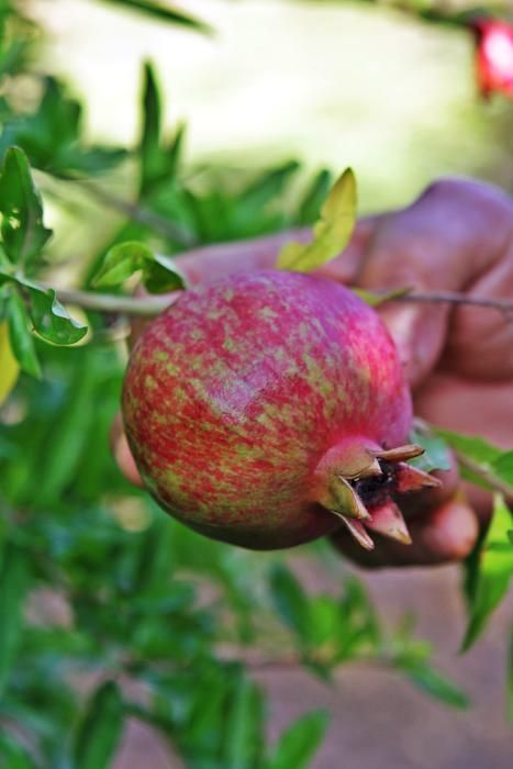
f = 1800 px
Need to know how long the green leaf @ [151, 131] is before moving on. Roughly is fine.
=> 45 mm
